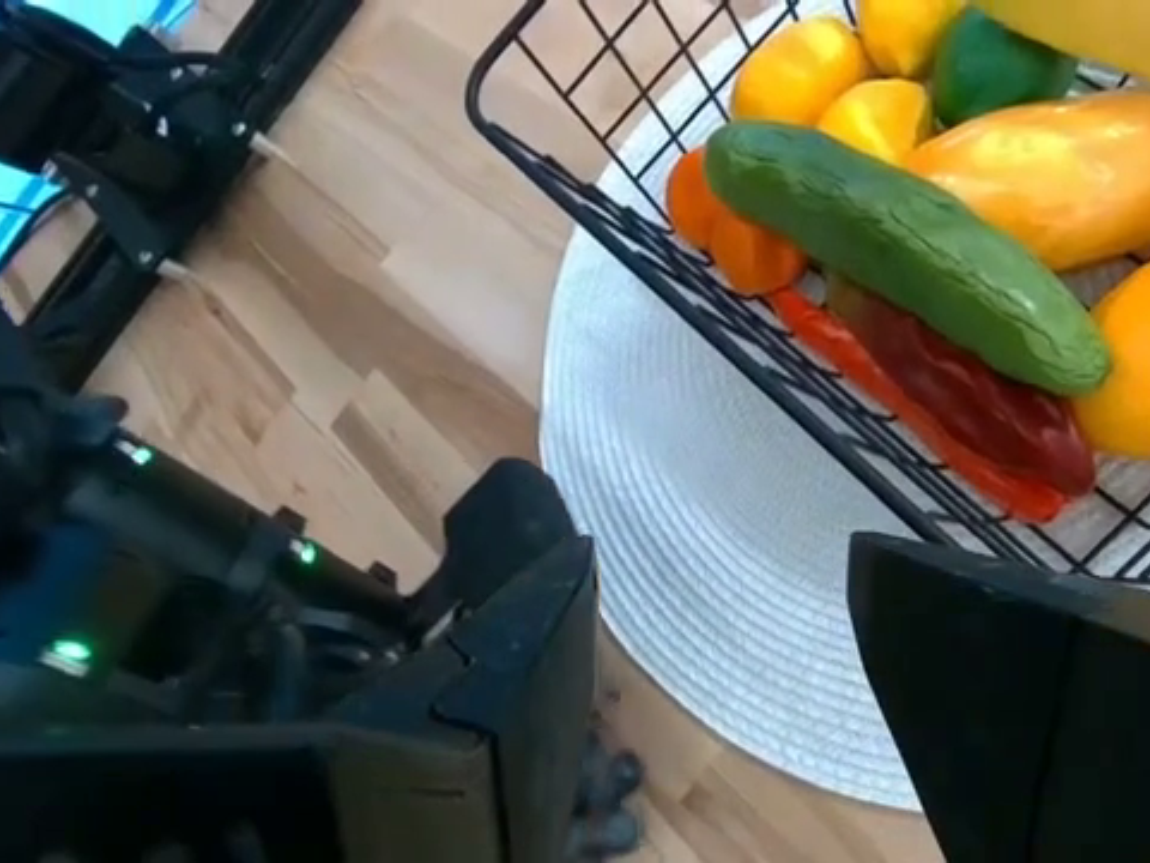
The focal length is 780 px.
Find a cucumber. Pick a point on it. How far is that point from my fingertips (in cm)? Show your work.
Where the fingertips would meet: at (730, 566), depth ≈ 10.9 cm
Cucumber: at (870, 219), depth ≈ 25.1 cm
Ahead = object depth − fingertip depth = 25.1 − 10.9 = 14.2 cm
Right of the fingertips ≈ 5.9 cm
Down from the fingertips ≈ -8.8 cm
Straight-line distance = √(ahead² + right² + down²) = √(14.2² + 5.9² + (-8.8)²) = 17.7 cm
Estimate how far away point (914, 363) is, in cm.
27.3
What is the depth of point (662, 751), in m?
0.308
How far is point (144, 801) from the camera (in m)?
0.035
